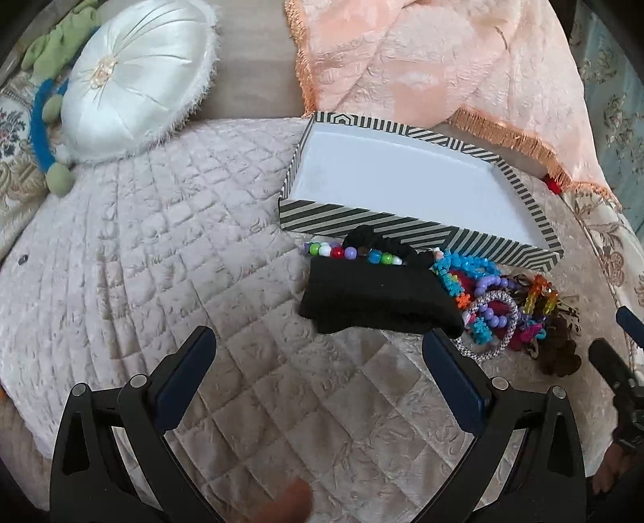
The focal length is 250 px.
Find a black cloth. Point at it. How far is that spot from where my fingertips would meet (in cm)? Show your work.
Where the fingertips would meet: at (318, 328), depth ≈ 13.1 cm
Black cloth: at (347, 293), depth ≈ 15.1 cm
Forward = object depth - fingertip depth = 15.1 - 13.1 = 2.0 cm
Right of the fingertips ≈ 1.8 cm
Down from the fingertips ≈ -1.7 cm
Straight-line distance = √(forward² + right² + down²) = √(2.0² + 1.8² + (-1.7)²) = 3.2 cm
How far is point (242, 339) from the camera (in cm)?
15.3
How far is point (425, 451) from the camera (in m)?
0.110
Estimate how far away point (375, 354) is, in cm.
15.3
